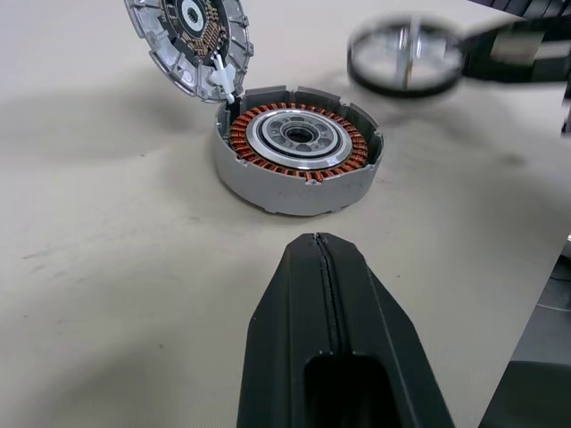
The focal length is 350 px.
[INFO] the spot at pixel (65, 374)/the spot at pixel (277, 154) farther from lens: spot at pixel (277, 154)
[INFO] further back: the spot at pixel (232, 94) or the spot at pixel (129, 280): spot at pixel (232, 94)
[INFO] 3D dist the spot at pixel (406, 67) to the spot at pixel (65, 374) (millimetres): 255
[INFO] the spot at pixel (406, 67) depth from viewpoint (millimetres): 242
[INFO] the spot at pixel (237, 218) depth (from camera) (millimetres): 177
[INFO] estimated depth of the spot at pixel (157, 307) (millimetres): 136
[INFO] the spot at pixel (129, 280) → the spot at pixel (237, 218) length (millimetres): 58
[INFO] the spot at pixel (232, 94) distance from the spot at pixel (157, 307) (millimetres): 128
